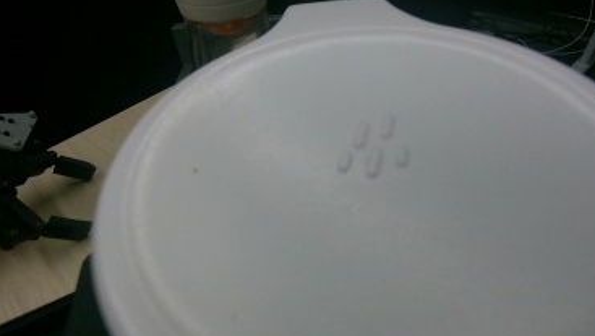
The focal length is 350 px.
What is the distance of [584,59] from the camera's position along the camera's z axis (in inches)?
71.30

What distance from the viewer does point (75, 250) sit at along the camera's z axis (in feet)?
1.21

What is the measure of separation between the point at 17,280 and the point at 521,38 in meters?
2.50

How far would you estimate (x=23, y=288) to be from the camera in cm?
34.2

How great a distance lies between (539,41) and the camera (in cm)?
199.2

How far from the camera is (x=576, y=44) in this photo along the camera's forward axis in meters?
1.93

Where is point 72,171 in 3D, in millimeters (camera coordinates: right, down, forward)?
(-259, 4, 416)

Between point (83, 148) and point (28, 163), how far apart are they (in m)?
0.10

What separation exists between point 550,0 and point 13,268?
271.4 centimetres

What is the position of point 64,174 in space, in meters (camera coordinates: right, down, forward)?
(-0.267, 0.007, 0.415)

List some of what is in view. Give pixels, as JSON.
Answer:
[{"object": "lid", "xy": [391, 193]}]

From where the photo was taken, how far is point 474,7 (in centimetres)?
230.0

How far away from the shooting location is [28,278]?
349mm

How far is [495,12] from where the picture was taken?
2243 mm
